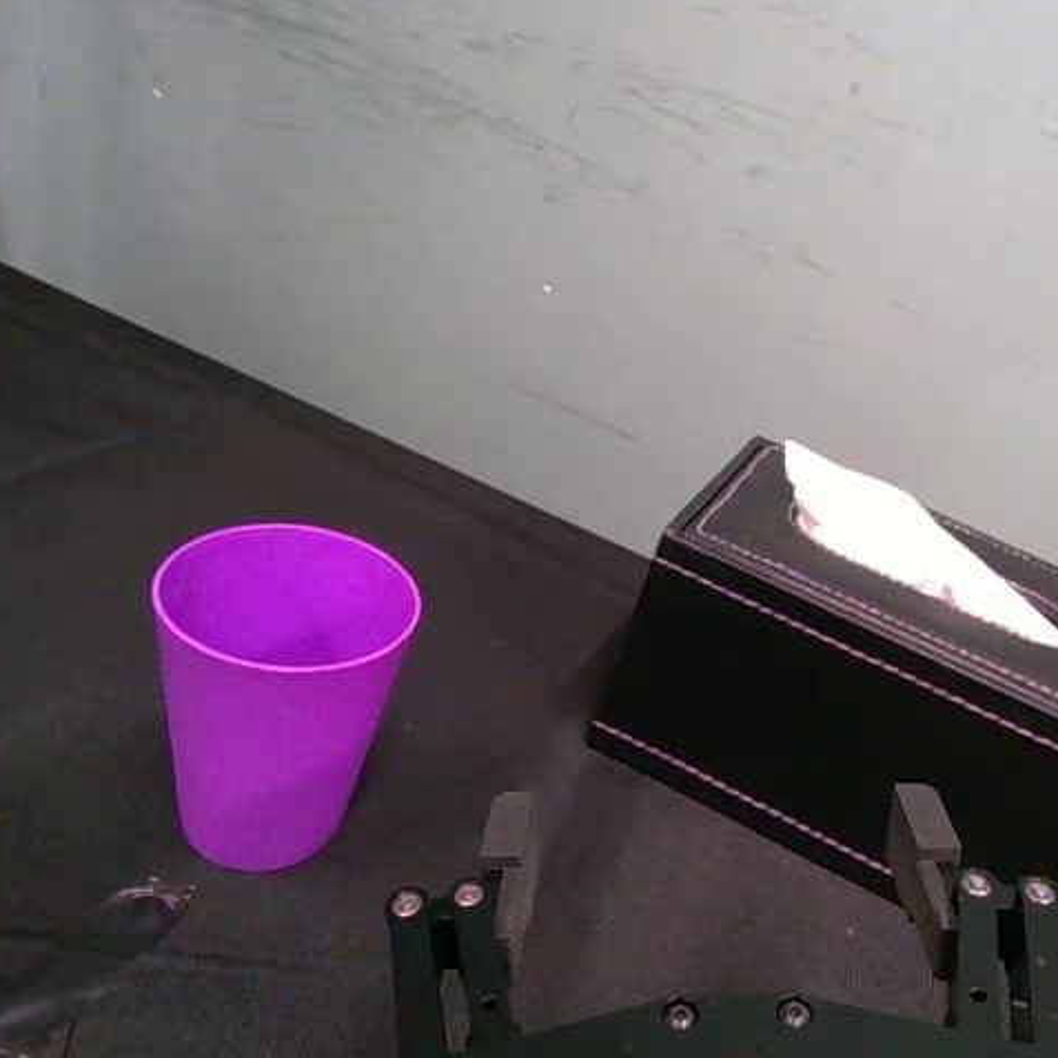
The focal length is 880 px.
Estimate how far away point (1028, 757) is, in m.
0.27
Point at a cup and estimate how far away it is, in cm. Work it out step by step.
Position in the image: (287, 624)
Edge pixels: (276, 523), (318, 849)
Size in the image = √((318 − 276)² + (849 − 523)²) = 329 px
Actual size ≈ 9.3 cm
Depth = focal length × actual size / size in the image = 880 × 9.3 / 329 = 24.9 cm
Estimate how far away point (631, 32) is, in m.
0.61
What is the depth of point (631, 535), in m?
0.75
